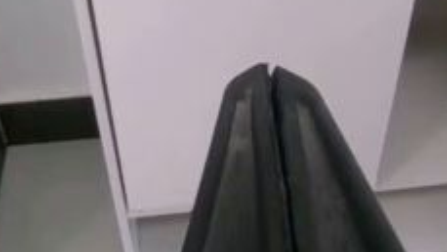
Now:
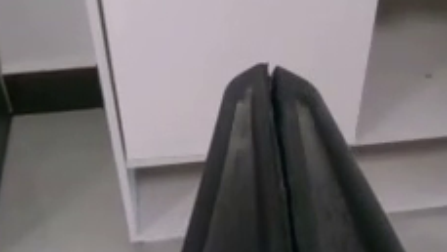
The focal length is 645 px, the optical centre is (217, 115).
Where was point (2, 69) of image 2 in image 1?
out of view
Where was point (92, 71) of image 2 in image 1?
[89, 102]
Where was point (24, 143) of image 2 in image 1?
[19, 177]
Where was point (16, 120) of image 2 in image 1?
[11, 151]
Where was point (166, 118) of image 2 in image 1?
[171, 165]
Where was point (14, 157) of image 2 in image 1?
[8, 192]
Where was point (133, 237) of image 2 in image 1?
out of view
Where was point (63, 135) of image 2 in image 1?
[60, 168]
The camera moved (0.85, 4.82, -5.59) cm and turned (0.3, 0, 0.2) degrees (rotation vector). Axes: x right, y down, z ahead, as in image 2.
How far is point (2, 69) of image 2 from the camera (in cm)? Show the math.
Same point in image 1: out of view, so can't triangulate
Estimated depth ≈ 94.1 cm
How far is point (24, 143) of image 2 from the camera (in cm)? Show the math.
Same point in image 1: (19, 177)
Lens distortion: small
Without the rotation = (19, 177) rotated by (-0.3, 0, -0.2) degrees = (19, 181)
Parallax in y = 181 - 143 = 38 px
Pixels from centre = 181 - 115 = 66 px
Depth = (focal length * move down - pixels from centre * move ahead) / parallax = (645 * 4.82 - 66 * (-5.59)) / 38 = (3108.9 - (-368.94)) / 38 = 3477.84 / 38 = 91.5 cm
